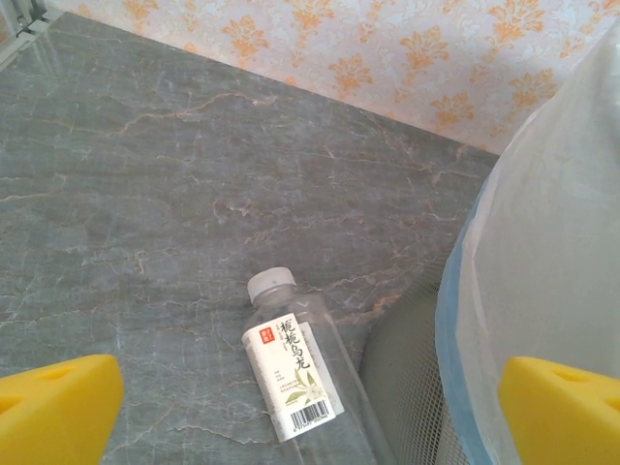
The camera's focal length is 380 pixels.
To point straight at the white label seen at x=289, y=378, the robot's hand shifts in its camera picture down.
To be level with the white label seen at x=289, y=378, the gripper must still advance 13.0 centimeters.
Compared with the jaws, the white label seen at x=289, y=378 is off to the left.
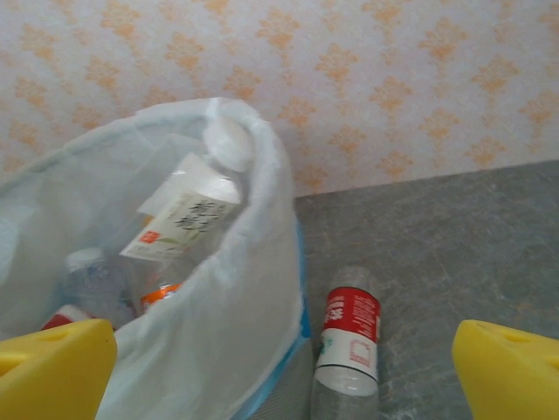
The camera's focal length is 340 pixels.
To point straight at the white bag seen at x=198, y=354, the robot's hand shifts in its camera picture down.
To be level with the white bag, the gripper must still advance 4.2 centimeters.
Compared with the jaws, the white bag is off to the left.
